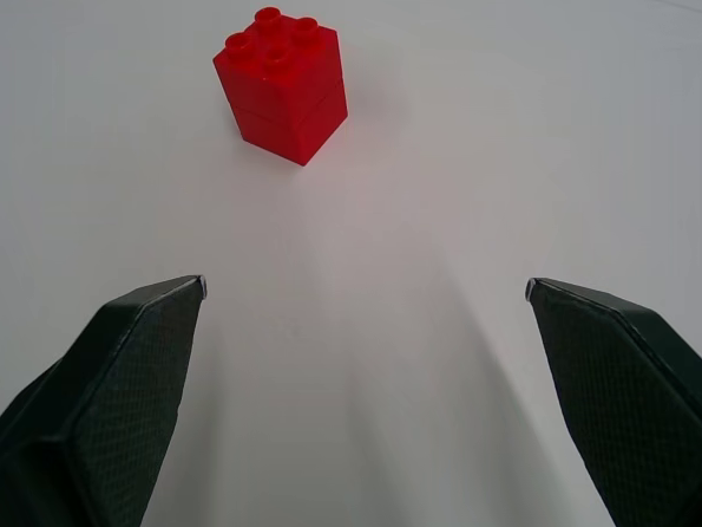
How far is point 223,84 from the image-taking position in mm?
164

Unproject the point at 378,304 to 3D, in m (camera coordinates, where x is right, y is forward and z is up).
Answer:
(0.008, 0.144, -0.013)

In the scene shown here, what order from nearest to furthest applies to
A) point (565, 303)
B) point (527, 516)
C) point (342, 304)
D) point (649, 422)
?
point (649, 422) < point (565, 303) < point (527, 516) < point (342, 304)

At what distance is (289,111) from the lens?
0.514 feet

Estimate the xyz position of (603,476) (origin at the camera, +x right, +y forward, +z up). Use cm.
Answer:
(4.0, 7.5, -3.4)

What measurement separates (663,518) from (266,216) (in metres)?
0.14

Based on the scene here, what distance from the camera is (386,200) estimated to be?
0.17m

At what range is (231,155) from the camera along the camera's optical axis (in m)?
0.18

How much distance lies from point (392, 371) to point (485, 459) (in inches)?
1.28

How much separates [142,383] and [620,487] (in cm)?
7.4

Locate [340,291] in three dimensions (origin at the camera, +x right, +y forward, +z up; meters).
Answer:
(-0.003, 0.148, -0.009)

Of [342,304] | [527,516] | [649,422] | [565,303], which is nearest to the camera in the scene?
[649,422]

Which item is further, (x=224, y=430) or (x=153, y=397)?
(x=224, y=430)

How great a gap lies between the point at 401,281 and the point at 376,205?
0.03 meters

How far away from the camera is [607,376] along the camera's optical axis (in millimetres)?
74

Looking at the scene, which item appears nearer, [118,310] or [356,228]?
[118,310]

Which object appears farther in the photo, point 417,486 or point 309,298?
point 309,298

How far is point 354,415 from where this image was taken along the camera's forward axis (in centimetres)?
12.8

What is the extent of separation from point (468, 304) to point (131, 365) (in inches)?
3.95

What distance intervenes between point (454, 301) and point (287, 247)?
58 millimetres

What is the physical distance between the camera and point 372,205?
0.539ft

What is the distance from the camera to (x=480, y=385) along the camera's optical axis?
0.13 metres

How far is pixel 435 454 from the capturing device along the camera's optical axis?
12.1cm
